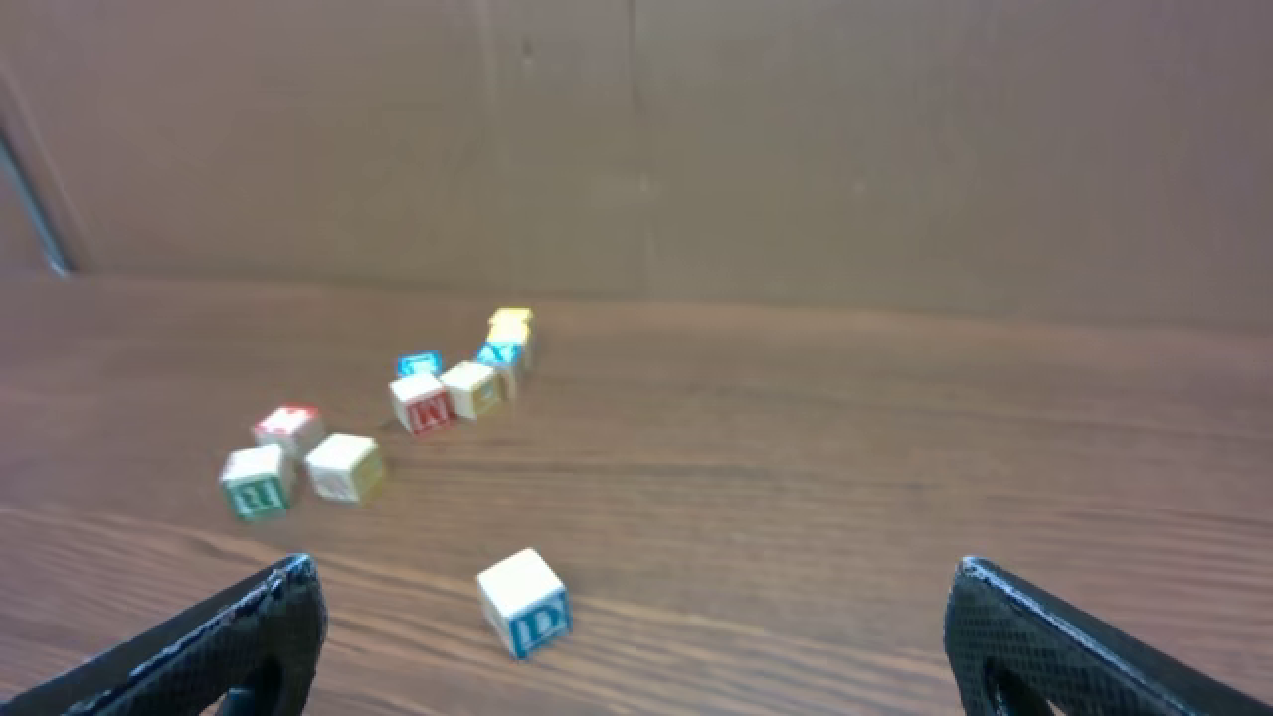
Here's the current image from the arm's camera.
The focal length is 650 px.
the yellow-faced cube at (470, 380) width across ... 1.4 inches
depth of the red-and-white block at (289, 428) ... 16.5 inches
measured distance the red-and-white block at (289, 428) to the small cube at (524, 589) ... 8.9 inches
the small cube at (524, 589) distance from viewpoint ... 11.4 inches
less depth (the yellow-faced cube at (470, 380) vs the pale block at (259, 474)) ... the pale block
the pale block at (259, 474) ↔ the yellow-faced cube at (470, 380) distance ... 5.7 inches
